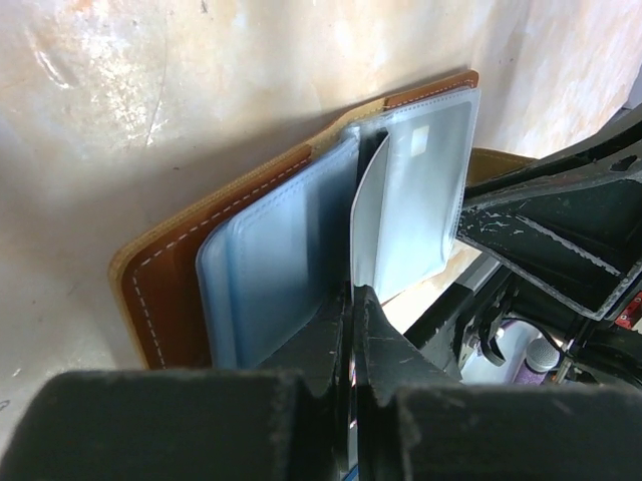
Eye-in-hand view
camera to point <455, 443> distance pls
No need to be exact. 3 centimetres
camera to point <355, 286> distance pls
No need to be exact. 14 centimetres
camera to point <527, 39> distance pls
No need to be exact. 20 centimetres
